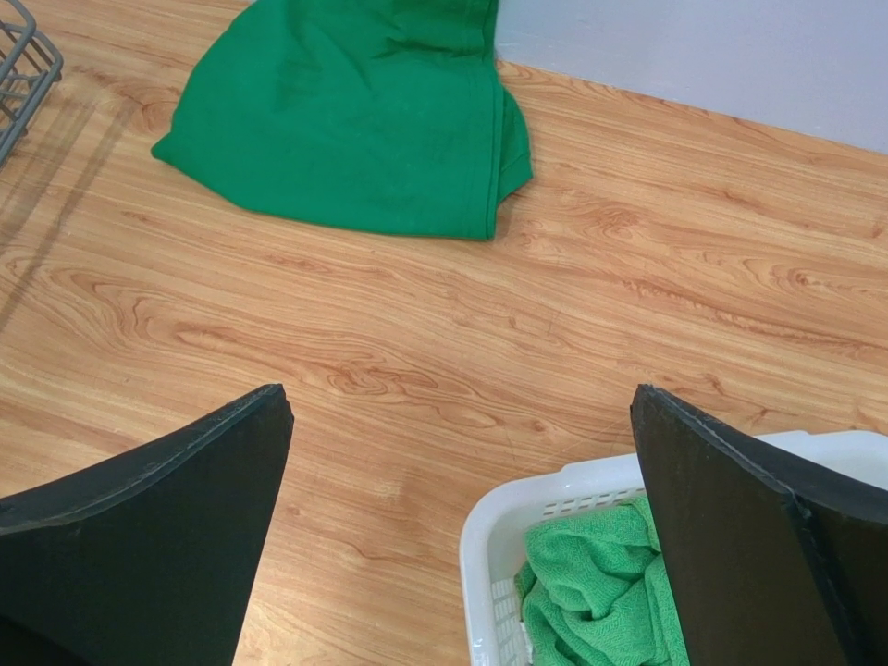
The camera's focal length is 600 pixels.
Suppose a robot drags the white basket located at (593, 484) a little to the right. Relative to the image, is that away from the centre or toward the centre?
away from the centre

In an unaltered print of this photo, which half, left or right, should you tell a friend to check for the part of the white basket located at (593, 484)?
right

